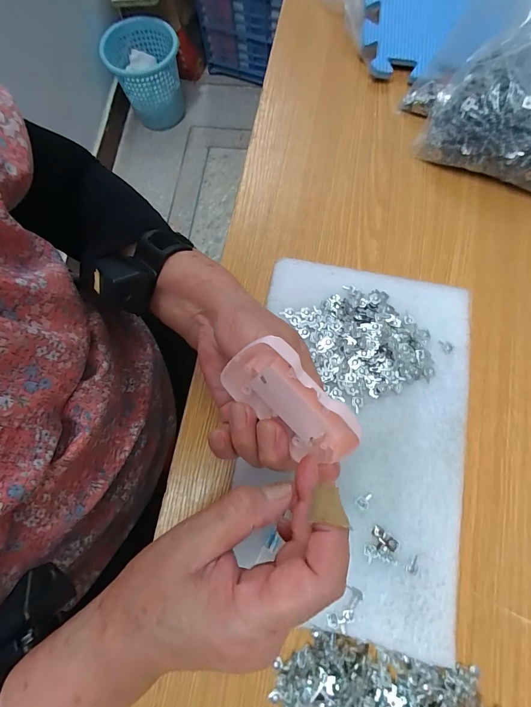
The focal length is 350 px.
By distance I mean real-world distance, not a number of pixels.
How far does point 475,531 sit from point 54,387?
349 millimetres

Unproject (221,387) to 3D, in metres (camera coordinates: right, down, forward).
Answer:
(-0.033, 0.025, 0.261)

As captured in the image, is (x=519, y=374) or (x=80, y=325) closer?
(x=80, y=325)

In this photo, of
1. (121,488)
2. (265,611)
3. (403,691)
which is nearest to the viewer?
(265,611)

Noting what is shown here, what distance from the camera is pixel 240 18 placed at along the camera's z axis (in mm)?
1286

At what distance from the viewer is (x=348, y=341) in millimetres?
317

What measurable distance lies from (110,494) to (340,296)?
29.9 cm

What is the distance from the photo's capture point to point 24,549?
27.0 centimetres

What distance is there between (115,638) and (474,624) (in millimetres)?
267

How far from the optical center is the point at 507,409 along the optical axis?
12.29 inches

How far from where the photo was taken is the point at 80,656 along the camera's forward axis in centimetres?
17.4

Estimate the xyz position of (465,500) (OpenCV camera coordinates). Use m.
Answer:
(0.165, 0.121, 0.287)

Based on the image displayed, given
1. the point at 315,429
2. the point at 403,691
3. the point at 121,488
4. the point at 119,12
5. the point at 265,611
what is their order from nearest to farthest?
the point at 265,611, the point at 315,429, the point at 403,691, the point at 121,488, the point at 119,12

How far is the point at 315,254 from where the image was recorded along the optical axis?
13.68 inches

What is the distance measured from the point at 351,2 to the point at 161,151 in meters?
1.153

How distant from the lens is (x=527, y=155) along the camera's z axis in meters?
0.329

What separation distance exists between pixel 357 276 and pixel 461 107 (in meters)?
0.187

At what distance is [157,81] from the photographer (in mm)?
1290

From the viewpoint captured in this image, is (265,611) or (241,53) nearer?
(265,611)

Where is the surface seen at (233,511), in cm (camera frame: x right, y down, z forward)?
(-1.6, 8.0, 17.6)

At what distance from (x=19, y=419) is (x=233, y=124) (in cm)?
157.3

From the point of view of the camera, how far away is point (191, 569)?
16.8cm

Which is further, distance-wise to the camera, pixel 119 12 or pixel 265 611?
pixel 119 12
